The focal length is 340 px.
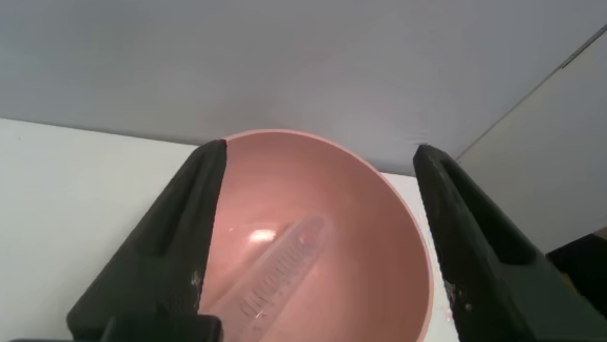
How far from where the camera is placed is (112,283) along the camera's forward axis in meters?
0.067

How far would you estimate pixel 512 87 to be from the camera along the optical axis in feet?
0.913

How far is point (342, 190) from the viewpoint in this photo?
0.233m

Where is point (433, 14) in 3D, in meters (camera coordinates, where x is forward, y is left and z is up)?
(0.215, -0.081, 0.098)

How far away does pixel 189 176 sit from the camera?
0.327ft

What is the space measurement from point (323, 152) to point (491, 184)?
0.277m

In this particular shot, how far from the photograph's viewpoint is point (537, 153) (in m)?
0.363

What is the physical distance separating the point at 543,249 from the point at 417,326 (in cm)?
58.8

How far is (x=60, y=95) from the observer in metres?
0.223

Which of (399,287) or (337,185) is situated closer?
(399,287)

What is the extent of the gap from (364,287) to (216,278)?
94 mm

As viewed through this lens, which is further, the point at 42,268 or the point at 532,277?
the point at 42,268

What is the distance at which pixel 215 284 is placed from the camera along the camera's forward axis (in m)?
0.205

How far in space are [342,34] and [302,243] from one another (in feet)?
0.458

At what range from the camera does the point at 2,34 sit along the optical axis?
0.610ft

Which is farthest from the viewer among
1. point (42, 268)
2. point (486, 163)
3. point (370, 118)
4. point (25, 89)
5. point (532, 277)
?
point (486, 163)

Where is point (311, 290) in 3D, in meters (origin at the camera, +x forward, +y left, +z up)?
(0.224, -0.005, -0.078)
